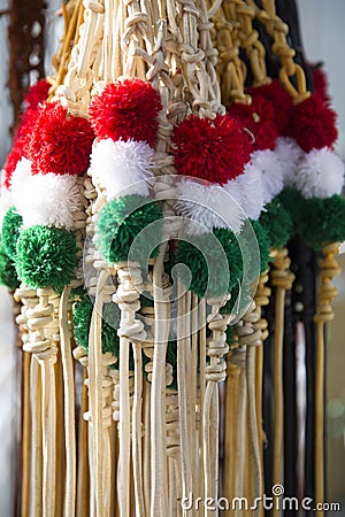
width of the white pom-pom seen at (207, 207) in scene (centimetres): 4.5
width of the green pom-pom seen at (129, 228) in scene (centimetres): 4.6
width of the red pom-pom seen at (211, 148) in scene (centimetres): 5.0
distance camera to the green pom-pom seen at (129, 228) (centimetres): 68.4
